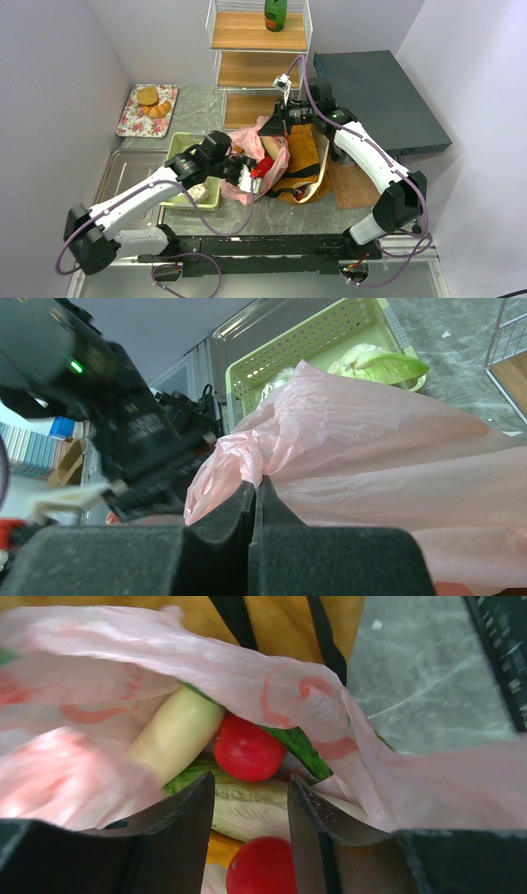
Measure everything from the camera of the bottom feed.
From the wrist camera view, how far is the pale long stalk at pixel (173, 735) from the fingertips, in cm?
It's 15.3 cm.
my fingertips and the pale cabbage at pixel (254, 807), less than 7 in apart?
yes
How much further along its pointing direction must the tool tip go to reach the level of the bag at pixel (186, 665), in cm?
Still 3.5 cm.
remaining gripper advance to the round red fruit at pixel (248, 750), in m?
The round red fruit at pixel (248, 750): 0.087 m.
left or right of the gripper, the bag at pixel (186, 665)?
Easy: left.
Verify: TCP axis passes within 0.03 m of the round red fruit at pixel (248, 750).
no
